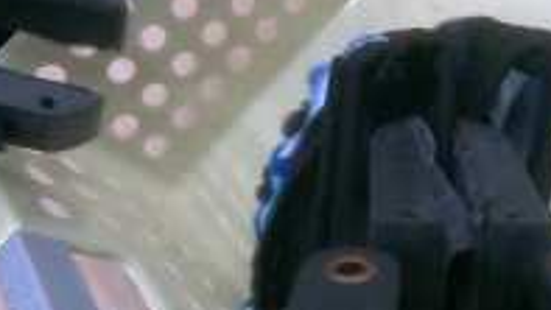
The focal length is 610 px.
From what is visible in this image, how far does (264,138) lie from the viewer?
9.30 inches

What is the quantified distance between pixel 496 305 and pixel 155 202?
17.5 centimetres

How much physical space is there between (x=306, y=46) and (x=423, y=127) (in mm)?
160

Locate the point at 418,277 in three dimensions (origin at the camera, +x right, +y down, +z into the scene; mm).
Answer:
(17, 15, 72)

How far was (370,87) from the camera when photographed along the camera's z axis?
0.296ft

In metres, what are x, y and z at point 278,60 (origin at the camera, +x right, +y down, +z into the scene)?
(0.002, -0.037, 0.241)

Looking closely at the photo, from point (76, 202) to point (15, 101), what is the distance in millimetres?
43

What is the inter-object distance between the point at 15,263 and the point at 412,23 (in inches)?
5.87

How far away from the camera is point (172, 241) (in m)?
0.210

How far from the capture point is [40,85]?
0.152 meters

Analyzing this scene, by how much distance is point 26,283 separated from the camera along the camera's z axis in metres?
0.144

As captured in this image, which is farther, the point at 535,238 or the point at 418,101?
the point at 418,101

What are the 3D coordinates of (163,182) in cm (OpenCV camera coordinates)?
(-4.2, 1.1, 24.6)

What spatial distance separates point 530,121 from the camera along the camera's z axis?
91 millimetres

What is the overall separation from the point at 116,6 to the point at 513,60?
118 mm

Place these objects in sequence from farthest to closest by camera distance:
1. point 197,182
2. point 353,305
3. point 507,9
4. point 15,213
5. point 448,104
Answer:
point 197,182, point 507,9, point 15,213, point 448,104, point 353,305

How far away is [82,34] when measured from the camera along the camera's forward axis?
0.179 meters

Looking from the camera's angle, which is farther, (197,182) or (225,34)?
(197,182)

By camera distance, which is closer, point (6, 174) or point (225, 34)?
point (6, 174)

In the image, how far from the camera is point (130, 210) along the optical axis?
207mm

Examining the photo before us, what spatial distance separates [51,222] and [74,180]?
0.109ft

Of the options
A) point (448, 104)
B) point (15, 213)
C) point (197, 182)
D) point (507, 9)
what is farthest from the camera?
point (197, 182)

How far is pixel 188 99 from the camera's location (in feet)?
0.759
